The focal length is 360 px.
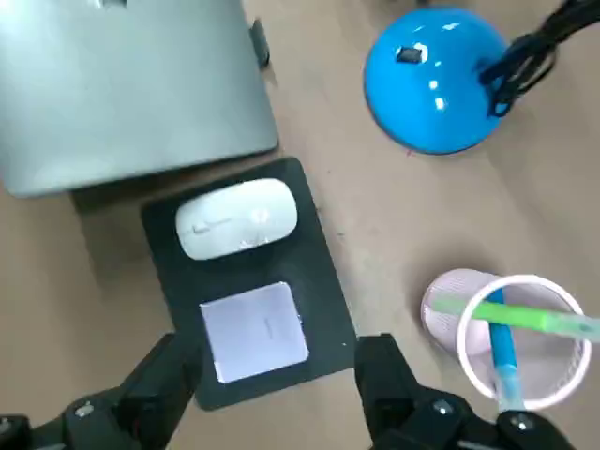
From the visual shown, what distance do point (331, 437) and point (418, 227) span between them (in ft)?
0.70

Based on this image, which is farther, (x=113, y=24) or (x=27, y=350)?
(x=27, y=350)

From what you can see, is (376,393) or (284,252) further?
(284,252)

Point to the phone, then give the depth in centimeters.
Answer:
(254, 330), 34.2 centimeters

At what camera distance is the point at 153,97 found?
29.4cm

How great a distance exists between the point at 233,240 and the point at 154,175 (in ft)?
0.36

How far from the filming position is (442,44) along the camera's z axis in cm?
33.9

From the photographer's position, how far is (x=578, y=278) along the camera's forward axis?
0.34 meters

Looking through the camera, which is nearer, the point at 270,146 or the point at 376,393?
the point at 376,393

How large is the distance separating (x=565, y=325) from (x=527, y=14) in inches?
11.65

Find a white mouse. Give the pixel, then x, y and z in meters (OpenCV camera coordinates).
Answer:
(237, 217), at (-0.058, -0.010, 0.322)

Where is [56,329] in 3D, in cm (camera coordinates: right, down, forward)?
(-23.9, 9.8, 34.9)

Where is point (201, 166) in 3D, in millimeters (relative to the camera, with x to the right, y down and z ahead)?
(-99, -61, 351)

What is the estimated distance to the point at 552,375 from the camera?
0.831 ft

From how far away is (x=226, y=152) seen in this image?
1.015 ft

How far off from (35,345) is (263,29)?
38.0cm

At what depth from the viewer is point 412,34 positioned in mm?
339

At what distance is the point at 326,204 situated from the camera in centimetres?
34.6

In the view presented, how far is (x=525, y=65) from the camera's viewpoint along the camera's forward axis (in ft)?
0.90
